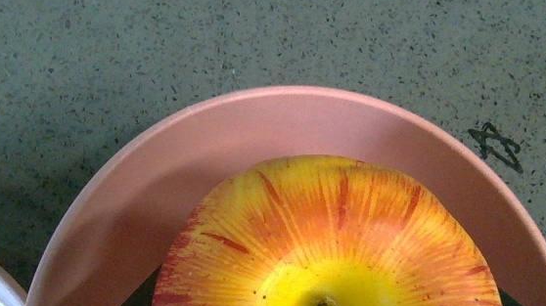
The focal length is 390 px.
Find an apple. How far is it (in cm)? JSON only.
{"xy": [322, 285], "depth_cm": 6.8}
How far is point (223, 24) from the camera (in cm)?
19.5
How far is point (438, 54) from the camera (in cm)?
19.3
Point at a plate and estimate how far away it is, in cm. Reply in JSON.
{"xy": [113, 237], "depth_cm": 10.9}
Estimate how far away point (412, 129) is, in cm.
11.4
